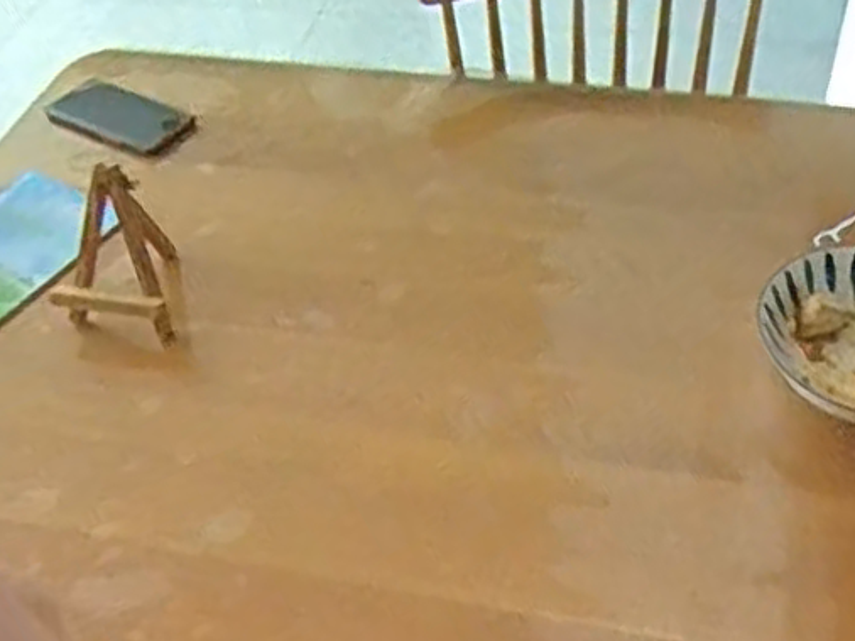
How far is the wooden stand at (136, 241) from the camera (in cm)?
87.6
